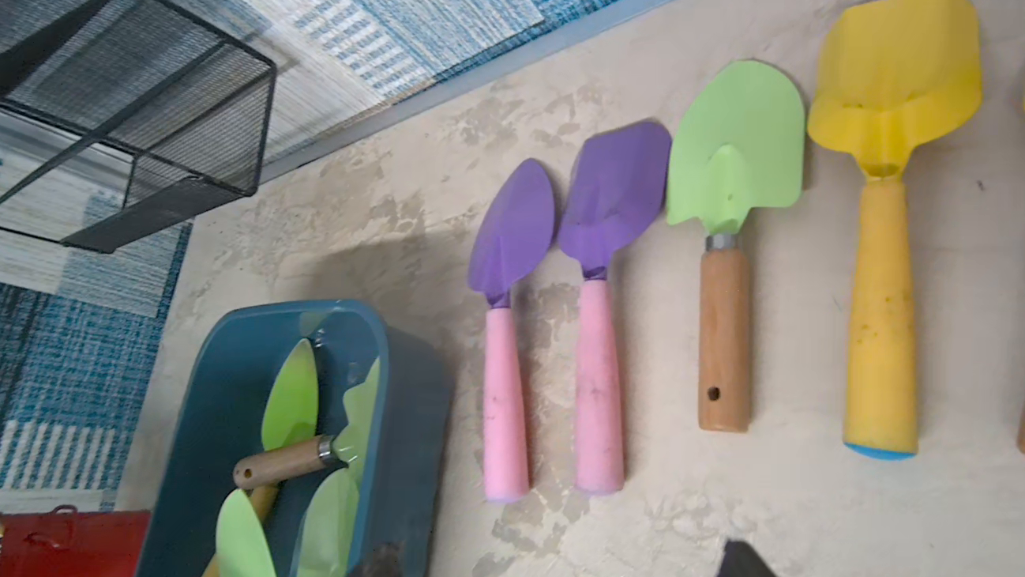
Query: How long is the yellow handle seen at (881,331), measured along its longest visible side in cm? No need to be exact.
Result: 10 cm
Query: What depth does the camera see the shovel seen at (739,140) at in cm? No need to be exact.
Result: 28 cm
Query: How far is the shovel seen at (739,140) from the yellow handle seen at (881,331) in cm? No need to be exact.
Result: 12 cm
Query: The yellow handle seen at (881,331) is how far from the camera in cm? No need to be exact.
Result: 21 cm
